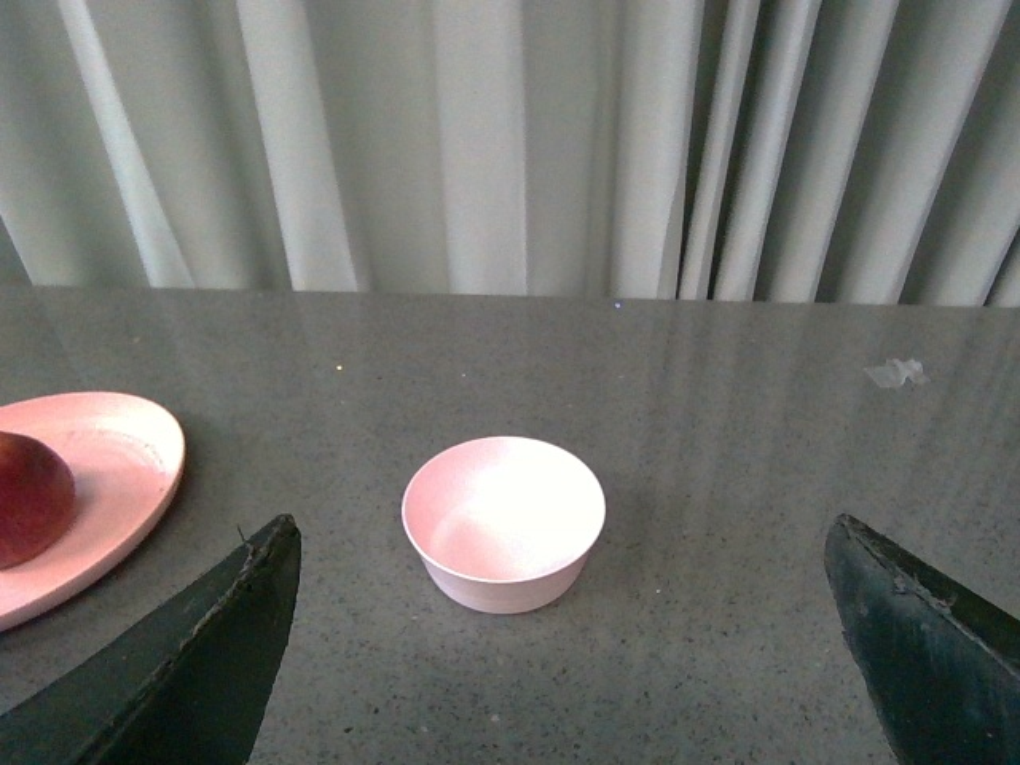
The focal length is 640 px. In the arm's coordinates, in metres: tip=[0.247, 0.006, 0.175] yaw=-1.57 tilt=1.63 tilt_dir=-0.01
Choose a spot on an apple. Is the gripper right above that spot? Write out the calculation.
Apple: pixel (32, 499)
Going straight down, the gripper lands: below the picture
Gap right in the picture ≈ -0.309 m
Gap up in the picture ≈ 0.239 m
Picture right, in the arm's axes = (cos(yaw), sin(yaw)) = (cos(-1.57), sin(-1.57)) = (0.001, -1.000)
Picture up, in the arm's axes = (-sin(yaw), cos(yaw)) = (1.000, 0.001)
Move = gap right * picture right + gap up * picture up = -0.309 * (0.001, -1.000) + 0.239 * (1.000, 0.001) = (0.239, 0.309) m
New position = tip + move = (0.247, 0.006) + (0.239, 0.309) = (0.486, 0.315) m
Distance to move = sqrt(0.239^2 + 0.309^2) = 0.391 m
Lined up (within 0.02 m)? 0.391 >= 0.02, so no
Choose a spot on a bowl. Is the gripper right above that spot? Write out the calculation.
Bowl: pixel (506, 523)
Going straight down, the gripper lands: below the picture
Gap right in the picture ≈ -0.016 m
Gap up in the picture ≈ 0.266 m
Picture right, in the arm's axes = (cos(yaw), sin(yaw)) = (cos(-1.57), sin(-1.57)) = (0.001, -1.000)
Picture up, in the arm's axes = (-sin(yaw), cos(yaw)) = (1.000, 0.001)
Move = gap right * picture right + gap up * picture up = -0.016 * (0.001, -1.000) + 0.266 * (1.000, 0.001) = (0.266, 0.016) m
New position = tip + move = (0.247, 0.006) + (0.266, 0.016) = (0.513, 0.022) m
Distance to move = sqrt(0.266^2 + 0.016^2) = 0.266 m
Lined up (within 0.02 m)? 0.266 >= 0.02, so no
